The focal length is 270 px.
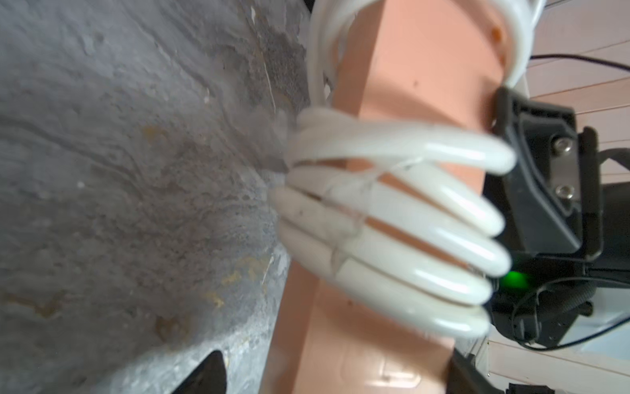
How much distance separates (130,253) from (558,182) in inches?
6.31

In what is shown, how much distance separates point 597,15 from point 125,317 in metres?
0.908

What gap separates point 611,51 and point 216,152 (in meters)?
0.835

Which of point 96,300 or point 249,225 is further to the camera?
point 249,225

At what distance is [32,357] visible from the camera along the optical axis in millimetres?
81

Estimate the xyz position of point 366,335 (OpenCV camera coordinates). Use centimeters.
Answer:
(1.3, 3.3, 6.7)

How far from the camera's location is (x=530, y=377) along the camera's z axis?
0.604 meters

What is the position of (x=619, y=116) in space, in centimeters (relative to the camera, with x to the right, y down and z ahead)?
(64.8, -16.1, 53.2)

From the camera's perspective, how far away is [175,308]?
11.0 centimetres

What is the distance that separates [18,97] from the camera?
0.082 meters

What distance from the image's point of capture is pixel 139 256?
102mm

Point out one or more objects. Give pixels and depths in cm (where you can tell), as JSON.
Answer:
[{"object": "white cord", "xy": [390, 218]}, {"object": "power strip", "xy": [419, 76], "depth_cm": 6.5}]

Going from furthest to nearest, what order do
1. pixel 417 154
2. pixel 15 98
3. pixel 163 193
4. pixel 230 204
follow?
pixel 230 204 → pixel 163 193 → pixel 15 98 → pixel 417 154

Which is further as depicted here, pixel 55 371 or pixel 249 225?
pixel 249 225

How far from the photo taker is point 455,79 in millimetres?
70

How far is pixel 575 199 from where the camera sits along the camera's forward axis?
0.098 metres

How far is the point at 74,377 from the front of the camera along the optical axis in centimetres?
8.8

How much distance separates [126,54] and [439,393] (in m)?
0.147
